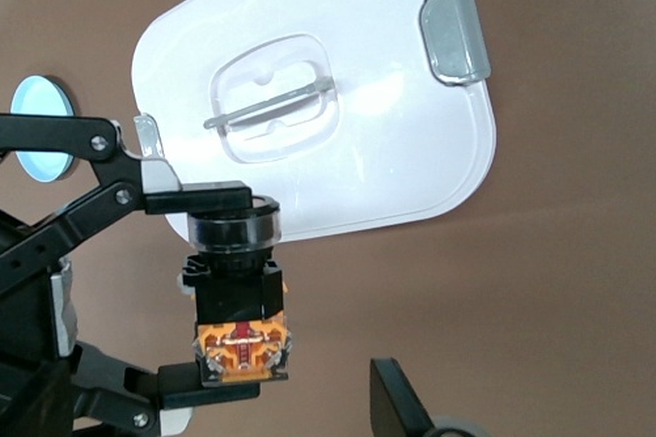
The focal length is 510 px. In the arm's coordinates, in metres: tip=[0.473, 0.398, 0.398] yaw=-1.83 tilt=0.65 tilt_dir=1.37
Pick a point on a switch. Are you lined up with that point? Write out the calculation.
Switch: at (240, 308)
Where the gripper would land, going straight down: (493, 193)
Offset right in the picture: about -0.020 m
Offset up in the picture: about 0.004 m
Picture right, in the arm's axes = (cos(yaw), sin(yaw)) = (cos(-1.83), sin(-1.83)) = (-0.256, -0.967)
Picture up, in the arm's axes = (-sin(yaw), cos(yaw)) = (0.967, -0.256)
Move = offset right * picture right + offset up * picture up = -0.020 * (-0.256, -0.967) + 0.004 * (0.967, -0.256) = (0.009, 0.018) m
Goal = tip + move = (0.473, 0.398) + (0.009, 0.018) = (0.482, 0.416) m
Distance to move = sqrt(0.009^2 + 0.018^2) = 0.02012 m
Lined up (within 0.02 m)? 0.02012 >= 0.02, so no
